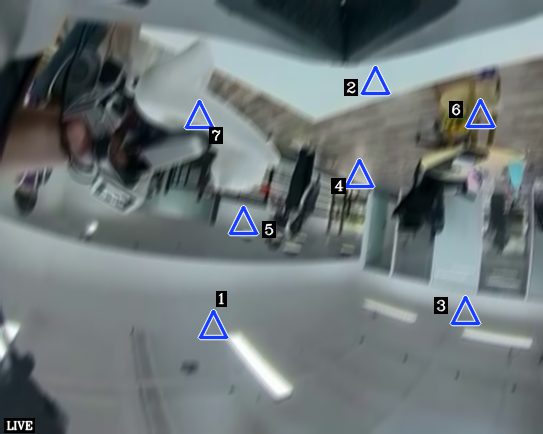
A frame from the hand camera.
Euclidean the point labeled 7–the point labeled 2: 0.44m
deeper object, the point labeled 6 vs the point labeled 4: the point labeled 4
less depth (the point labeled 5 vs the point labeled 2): the point labeled 2
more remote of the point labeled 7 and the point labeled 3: the point labeled 3
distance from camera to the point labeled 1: 3.90m
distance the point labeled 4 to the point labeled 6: 3.40m
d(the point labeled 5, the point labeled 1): 3.37m
